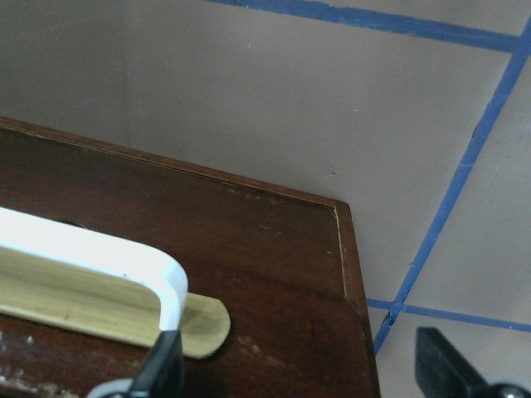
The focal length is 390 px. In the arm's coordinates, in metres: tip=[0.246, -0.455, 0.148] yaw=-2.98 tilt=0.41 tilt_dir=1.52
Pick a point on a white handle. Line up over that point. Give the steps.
White handle: at (76, 246)
Where the gripper would land: (300, 175)
Error right in the image ≈ -0.080 m
Error up in the image ≈ 0.046 m (measured parallel to the ground, though from here the point appears below the landing spot)
Image right, in the arm's axes = (cos(yaw), sin(yaw)) = (cos(-2.98), sin(-2.98)) = (-0.987, -0.161)
Image up, in the arm's axes = (-sin(yaw), cos(yaw)) = (0.161, -0.987)
Move = error right × image right + error up × image up = -0.080 × (-0.987, -0.161) + 0.046 × (0.161, -0.987) = (0.086, -0.033) m
New position = tip + move = (0.246, -0.455) + (0.086, -0.033) = (0.332, -0.488) m
Distance to move = √(0.086² + (-0.033)²) = 0.092 m
Lined up before the move (within 0.02 m)? 0.092 ≥ 0.02, so no
